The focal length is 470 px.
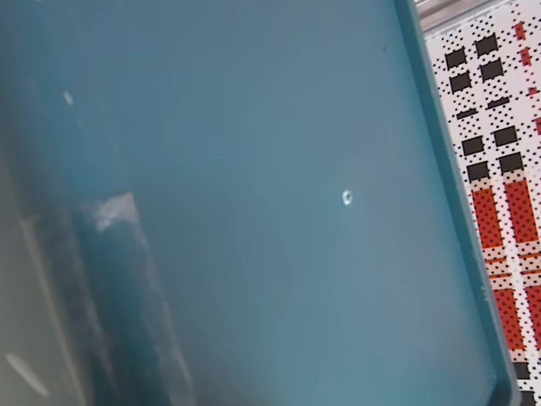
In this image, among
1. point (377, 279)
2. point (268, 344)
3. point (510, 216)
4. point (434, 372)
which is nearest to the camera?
point (268, 344)

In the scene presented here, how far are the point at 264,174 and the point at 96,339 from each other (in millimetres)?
61

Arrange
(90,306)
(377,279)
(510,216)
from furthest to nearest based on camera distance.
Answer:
1. (510,216)
2. (377,279)
3. (90,306)

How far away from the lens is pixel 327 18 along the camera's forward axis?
0.16 metres

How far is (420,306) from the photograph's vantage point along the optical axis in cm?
17.3

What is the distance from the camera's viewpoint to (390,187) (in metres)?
0.17

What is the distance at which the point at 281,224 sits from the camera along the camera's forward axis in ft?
0.38

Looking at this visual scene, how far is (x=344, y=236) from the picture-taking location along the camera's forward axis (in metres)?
0.14

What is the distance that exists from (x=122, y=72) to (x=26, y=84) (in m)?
0.02

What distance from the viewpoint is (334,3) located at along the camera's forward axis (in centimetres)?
16.5

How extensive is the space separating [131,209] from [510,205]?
694 mm

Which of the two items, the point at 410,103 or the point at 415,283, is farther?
the point at 410,103

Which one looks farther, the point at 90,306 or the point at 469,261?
the point at 469,261

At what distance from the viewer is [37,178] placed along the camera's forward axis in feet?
0.20

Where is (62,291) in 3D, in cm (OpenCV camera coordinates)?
(-2.9, 1.1, 6.0)

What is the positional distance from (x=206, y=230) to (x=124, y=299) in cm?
2.9

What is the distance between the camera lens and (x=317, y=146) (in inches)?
5.40

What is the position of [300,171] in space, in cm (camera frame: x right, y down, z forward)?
(0.6, -0.7, 12.7)

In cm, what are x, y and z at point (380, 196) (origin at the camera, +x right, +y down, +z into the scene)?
(3.2, -0.1, 16.4)

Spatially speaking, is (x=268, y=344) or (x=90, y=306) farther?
(x=268, y=344)

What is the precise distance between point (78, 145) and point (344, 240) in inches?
3.55

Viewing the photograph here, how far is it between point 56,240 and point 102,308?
1.1 centimetres

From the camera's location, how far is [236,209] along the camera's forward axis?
0.329ft
